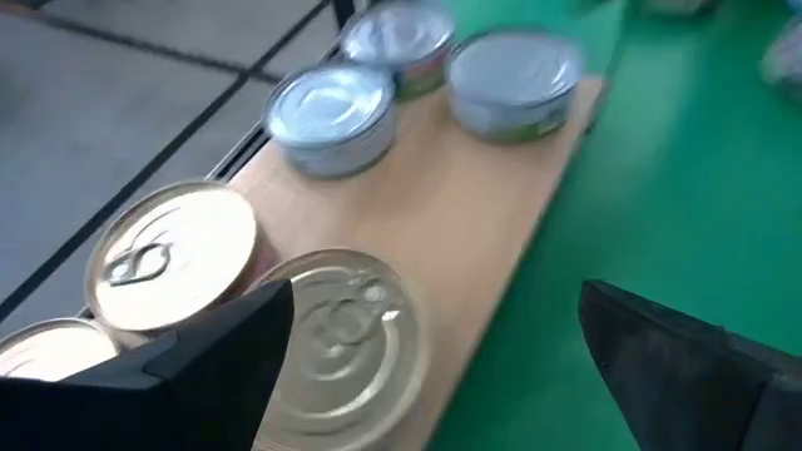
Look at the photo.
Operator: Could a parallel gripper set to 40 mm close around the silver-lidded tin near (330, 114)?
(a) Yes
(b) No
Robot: (b) No
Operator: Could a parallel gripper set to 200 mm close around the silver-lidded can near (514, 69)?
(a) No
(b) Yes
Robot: (b) Yes
